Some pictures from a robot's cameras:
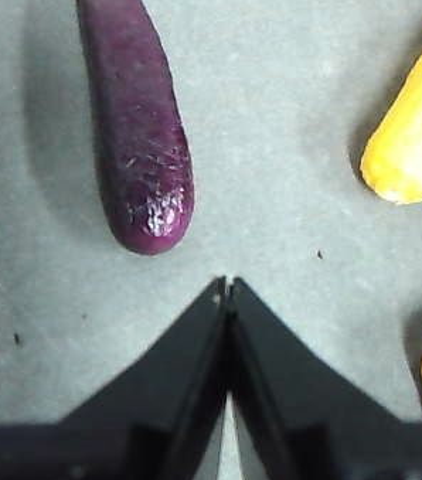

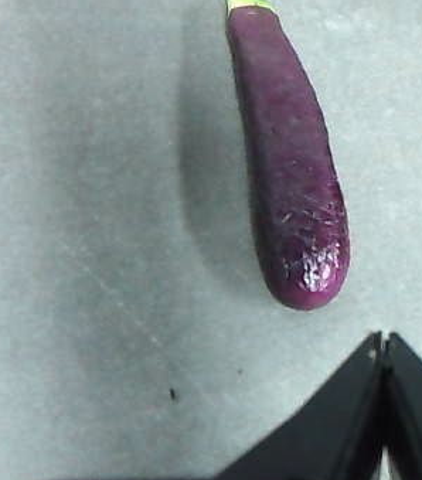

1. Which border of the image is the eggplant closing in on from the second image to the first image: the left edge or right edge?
left edge
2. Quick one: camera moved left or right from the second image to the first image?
right
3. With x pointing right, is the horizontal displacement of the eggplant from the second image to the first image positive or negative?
negative
